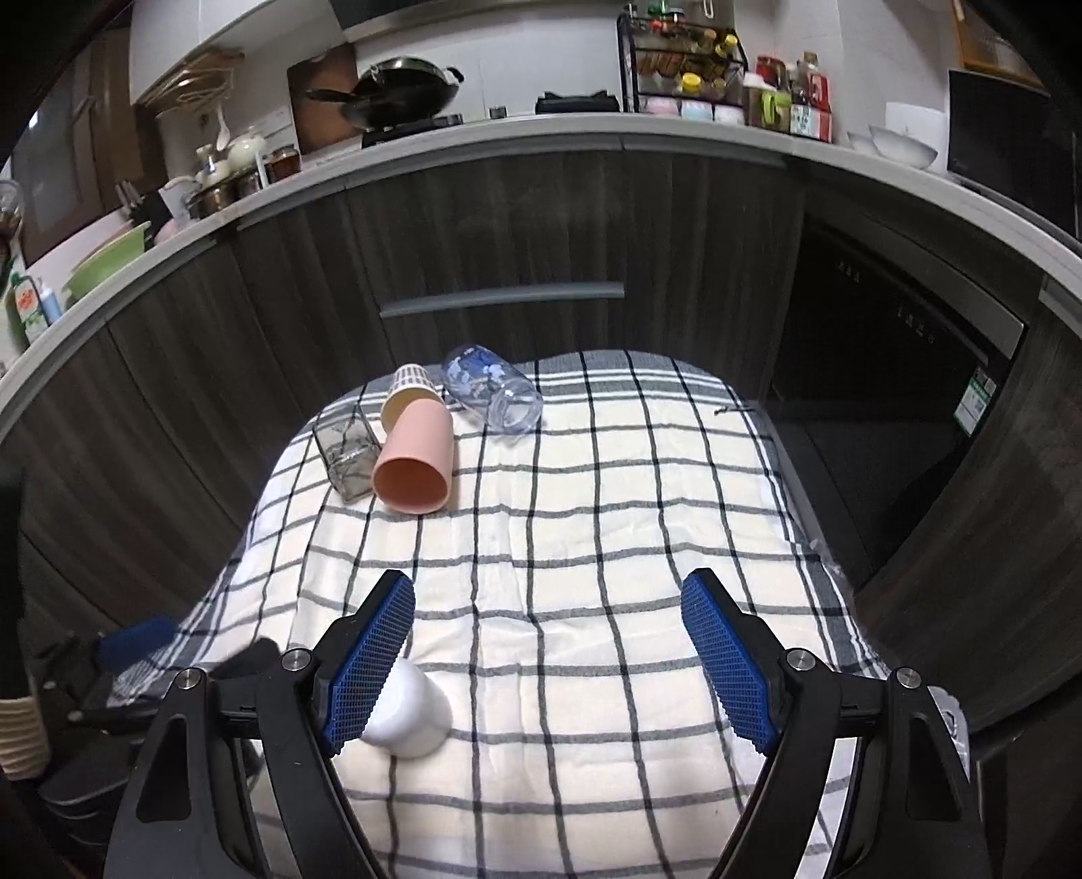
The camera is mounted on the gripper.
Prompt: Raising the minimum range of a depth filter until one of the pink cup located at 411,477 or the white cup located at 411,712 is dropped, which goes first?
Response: The white cup.

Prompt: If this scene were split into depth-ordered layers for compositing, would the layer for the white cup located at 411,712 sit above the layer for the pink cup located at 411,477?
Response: Yes.

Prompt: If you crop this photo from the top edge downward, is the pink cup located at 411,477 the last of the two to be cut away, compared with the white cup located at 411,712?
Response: No.

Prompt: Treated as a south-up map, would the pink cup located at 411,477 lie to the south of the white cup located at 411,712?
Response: Yes.

